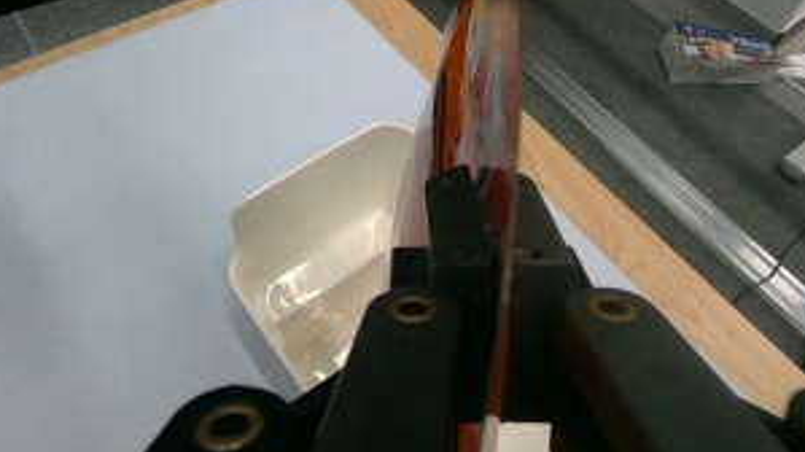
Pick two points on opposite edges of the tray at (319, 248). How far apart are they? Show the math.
Real size ≈ 13.6 cm
Edges: (289, 370), (326, 153)
Size in the image = sqrt((326 - 289)^2 + (370 - 153)^2) = 220 px
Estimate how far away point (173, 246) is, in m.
0.416
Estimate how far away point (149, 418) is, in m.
0.354
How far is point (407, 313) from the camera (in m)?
0.074
